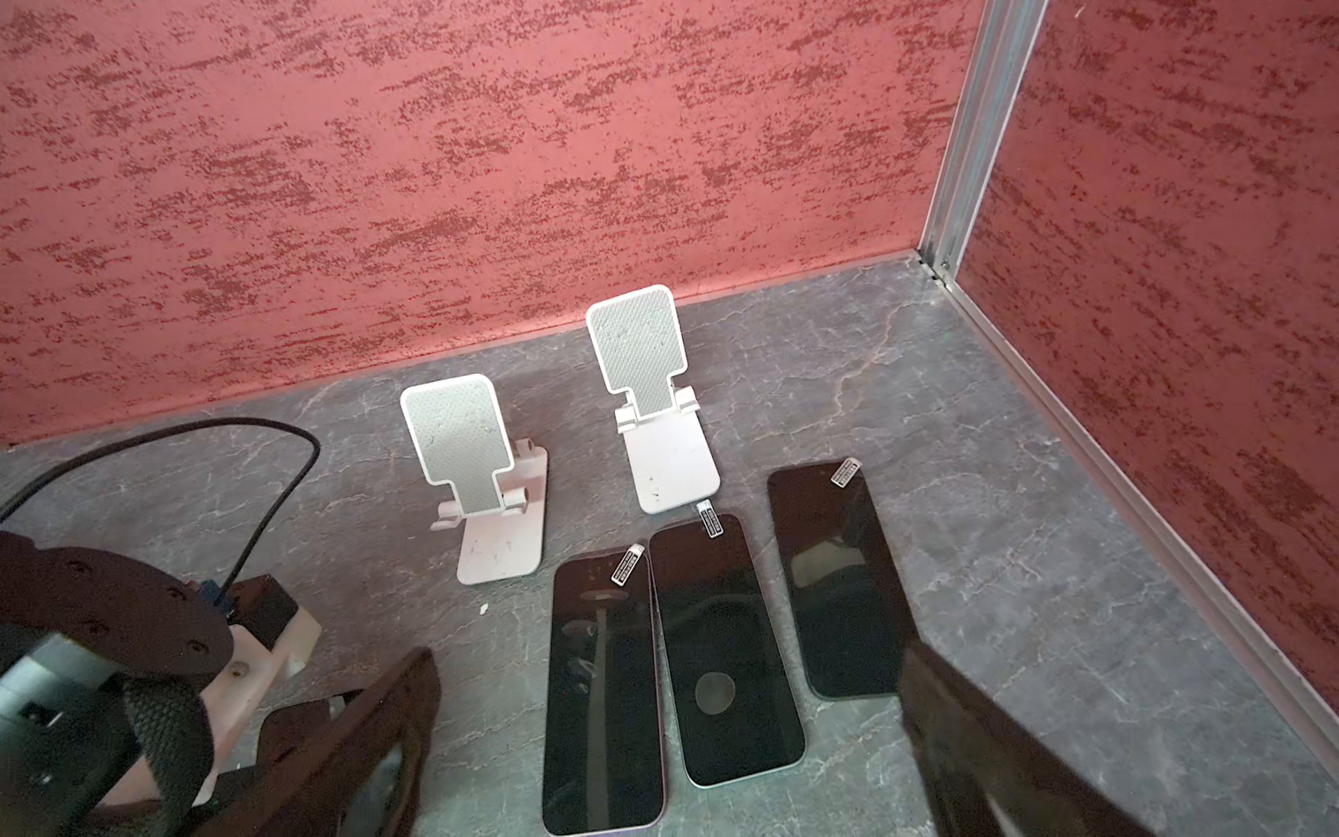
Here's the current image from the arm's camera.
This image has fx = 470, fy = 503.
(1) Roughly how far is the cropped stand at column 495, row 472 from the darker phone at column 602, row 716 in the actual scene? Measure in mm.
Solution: 166
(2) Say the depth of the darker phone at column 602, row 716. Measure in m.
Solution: 0.286
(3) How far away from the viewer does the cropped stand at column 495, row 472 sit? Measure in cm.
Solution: 34.1
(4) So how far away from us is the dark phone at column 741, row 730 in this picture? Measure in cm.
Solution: 27.2
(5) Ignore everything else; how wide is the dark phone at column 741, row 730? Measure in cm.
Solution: 6.8
